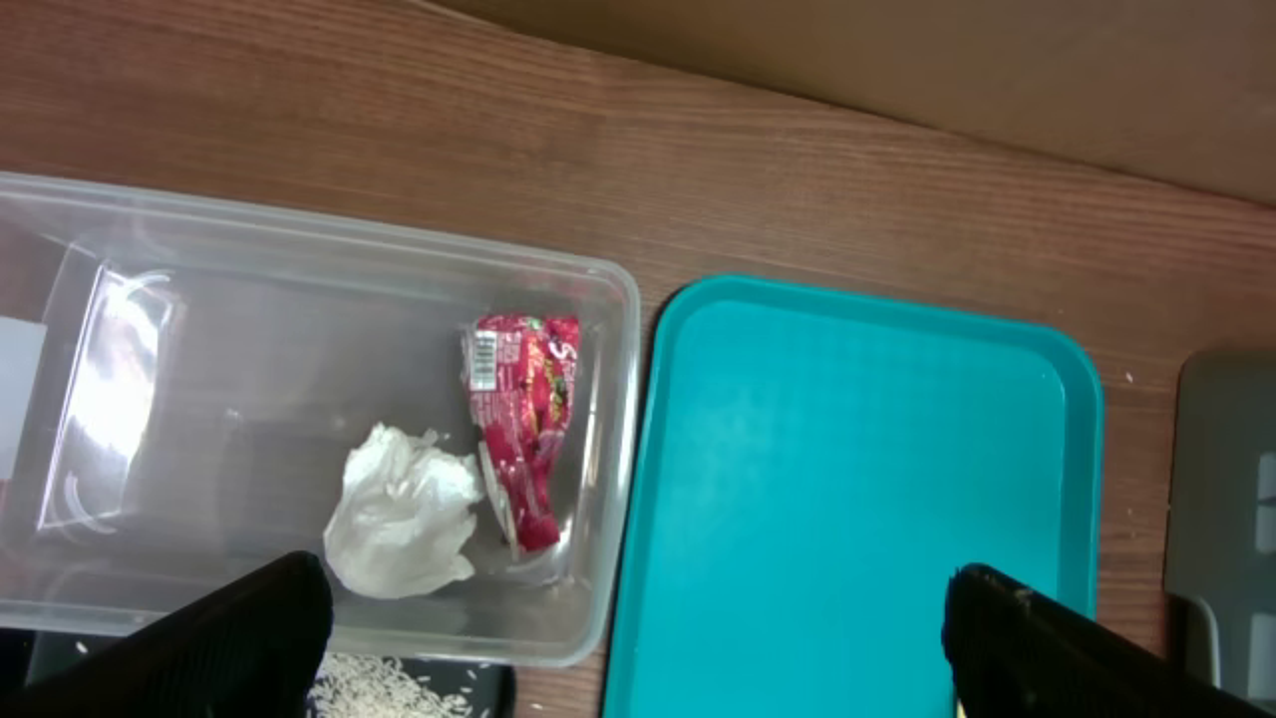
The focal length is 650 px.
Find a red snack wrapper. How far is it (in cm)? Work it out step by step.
Location: (521, 348)
Endpoints: (523, 316), (523, 549)
Apparent size = 549 − 316 = 233 px
Physical size ≈ 12.9 cm
Depth = focal length × physical size ÷ apparent size = 650 × 12.9 ÷ 233 = 36.0 cm
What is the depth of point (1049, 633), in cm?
7.3
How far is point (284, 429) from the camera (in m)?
0.378
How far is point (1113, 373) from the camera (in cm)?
45.2
